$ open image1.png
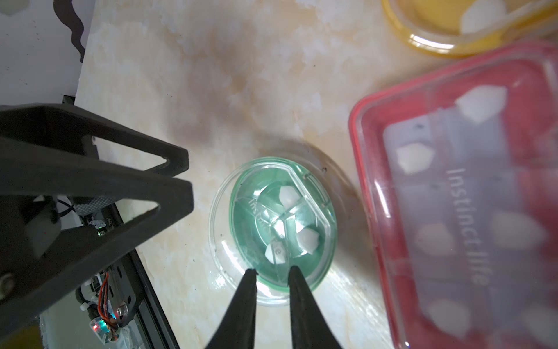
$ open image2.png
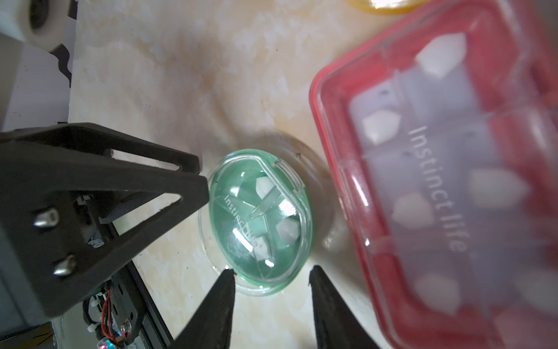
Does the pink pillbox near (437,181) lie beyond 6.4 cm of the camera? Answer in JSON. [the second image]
{"value": true}

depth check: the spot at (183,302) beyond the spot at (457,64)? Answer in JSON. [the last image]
{"value": true}

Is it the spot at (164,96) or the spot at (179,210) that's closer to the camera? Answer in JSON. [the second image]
{"value": "spot at (179,210)"}

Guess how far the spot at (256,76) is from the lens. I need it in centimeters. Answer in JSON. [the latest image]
{"value_cm": 13.0}

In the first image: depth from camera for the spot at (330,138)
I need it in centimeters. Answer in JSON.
{"value_cm": 12.0}

